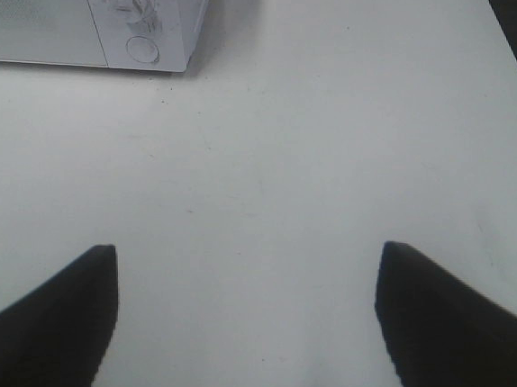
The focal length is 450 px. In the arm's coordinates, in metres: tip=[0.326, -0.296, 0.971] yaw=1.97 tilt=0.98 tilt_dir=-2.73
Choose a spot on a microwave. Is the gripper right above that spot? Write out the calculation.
Microwave: at (140, 23)
Going straight down, the gripper lands: below the picture
Gap right in the picture ~ -0.108 m
Gap up in the picture ~ 0.351 m
Picture right, in the arm's axes = (cos(yaw), sin(yaw)) = (cos(1.97), sin(1.97)) = (-0.389, 0.921)
Picture up, in the arm's axes = (-sin(yaw), cos(yaw)) = (-0.921, -0.389)
Move = gap right * picture right + gap up * picture up = -0.108 * (-0.389, 0.921) + 0.351 * (-0.921, -0.389) = (-0.281, -0.236) m
Target = tip + move = (0.326, -0.296) + (-0.281, -0.236) = (0.045, -0.532) m
Length of the move = sqrt((-0.281)**2 + (-0.236)**2) = 0.367 m
Lined up (within 0.02 m)? 0.367 >= 0.02, so no
